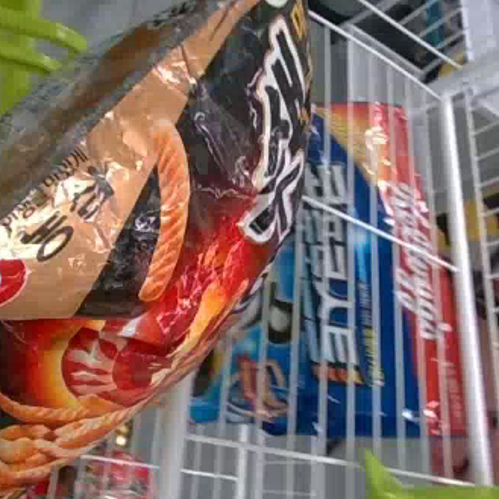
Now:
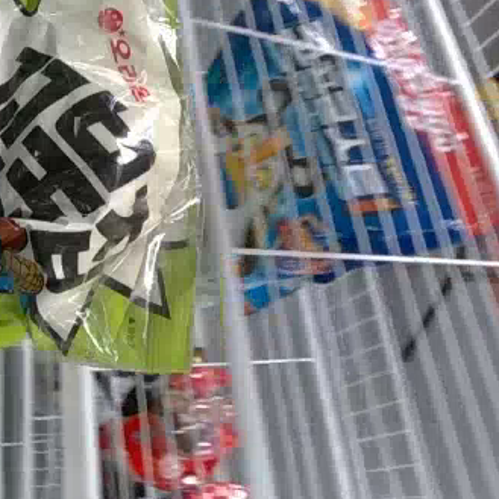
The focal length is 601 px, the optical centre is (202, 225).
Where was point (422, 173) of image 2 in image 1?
[398, 355]
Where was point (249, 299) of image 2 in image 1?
[192, 414]
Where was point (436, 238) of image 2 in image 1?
[394, 425]
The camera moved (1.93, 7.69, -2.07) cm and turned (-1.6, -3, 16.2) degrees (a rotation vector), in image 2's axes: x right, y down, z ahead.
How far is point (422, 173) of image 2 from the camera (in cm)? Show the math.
In image 1: (398, 355)
Lens distortion: small
Corrected for the turn = (398, 355) rotated by (1.6, 3, -16.2) degrees = (459, 275)
Shift in y = 275 − 173 = 102 px
Pixels from centre = 275 − 225 = 50 px
Depth = (focal length × move down − pixels from centre × move ahead) / shift = (601 × 7.69 − 50 × (-2.07)) / 102 = (4621.69 − (-103.5)) / 102 = 4725.19 / 102 = 46.3 cm
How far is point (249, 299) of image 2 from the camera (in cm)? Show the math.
In image 1: (192, 414)
Lens distortion: small
Corrected for the turn = (192, 414) rotated by (1.6, 3, -16.2) degrees = (274, 387)
Shift in y = 387 − 299 = 88 px
Pixels from centre = 387 − 225 = 162 px
Depth = (focal length × move down − pixels from centre × move ahead) / shift = (601 × 7.69 − 162 × (-2.07)) / 88 = (4621.69 − (-335.34)) / 88 = 4957.03 / 88 = 56.3 cm
